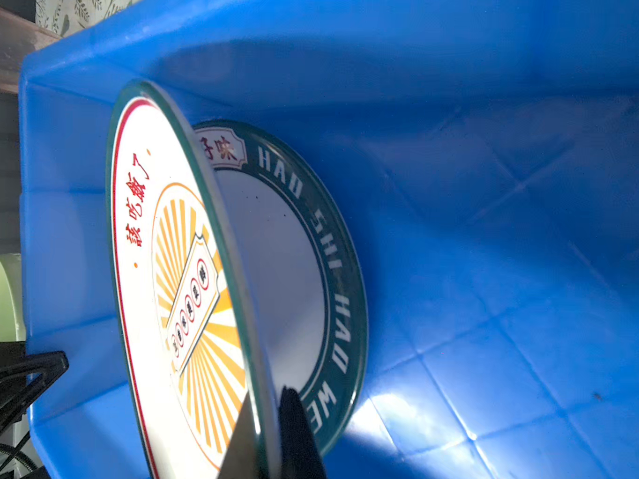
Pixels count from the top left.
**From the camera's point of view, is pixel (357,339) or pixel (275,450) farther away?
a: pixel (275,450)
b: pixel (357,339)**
b: pixel (357,339)

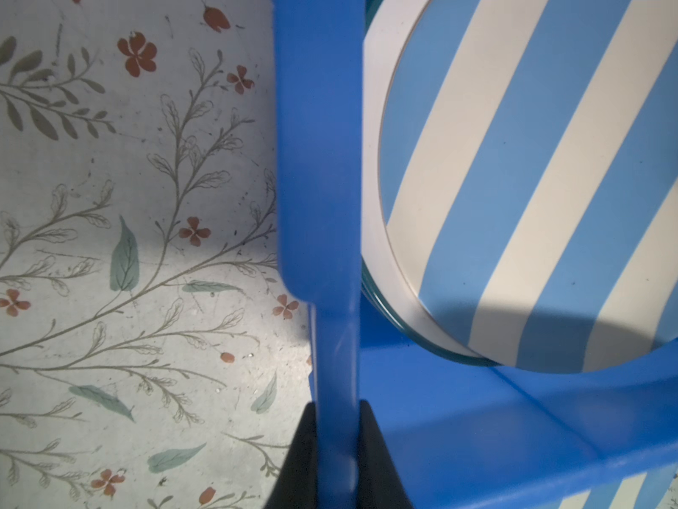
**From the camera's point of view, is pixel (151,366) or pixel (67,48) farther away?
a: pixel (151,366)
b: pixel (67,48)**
a: pixel (151,366)

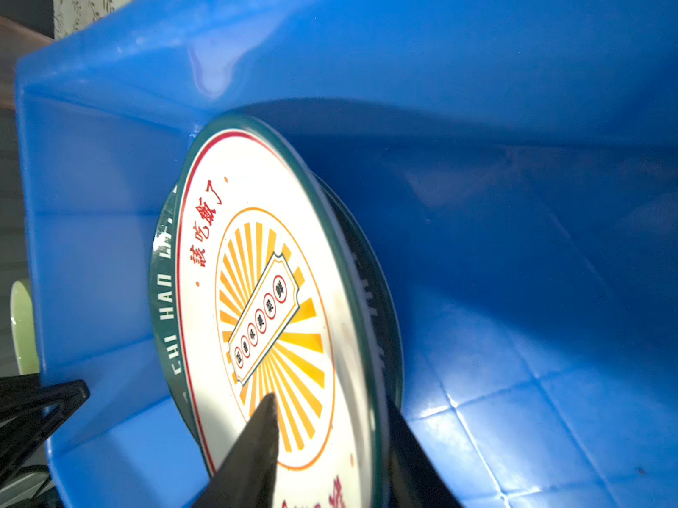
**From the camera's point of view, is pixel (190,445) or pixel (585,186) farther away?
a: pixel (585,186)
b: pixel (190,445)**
b: pixel (190,445)

